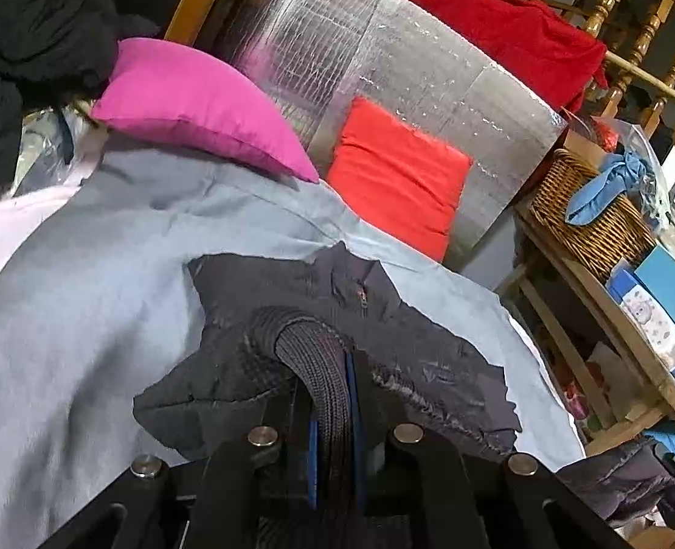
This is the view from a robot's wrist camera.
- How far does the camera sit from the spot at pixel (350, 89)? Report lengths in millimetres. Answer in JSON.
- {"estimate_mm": 955}
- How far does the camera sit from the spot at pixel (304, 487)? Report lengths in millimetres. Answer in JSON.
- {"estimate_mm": 68}
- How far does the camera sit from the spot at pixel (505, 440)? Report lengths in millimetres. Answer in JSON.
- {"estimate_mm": 458}
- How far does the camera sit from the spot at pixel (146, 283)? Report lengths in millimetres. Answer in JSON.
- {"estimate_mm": 412}
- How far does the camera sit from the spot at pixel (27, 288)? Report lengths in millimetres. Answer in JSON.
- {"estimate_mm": 312}
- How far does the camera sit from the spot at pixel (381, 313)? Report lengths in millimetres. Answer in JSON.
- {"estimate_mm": 587}
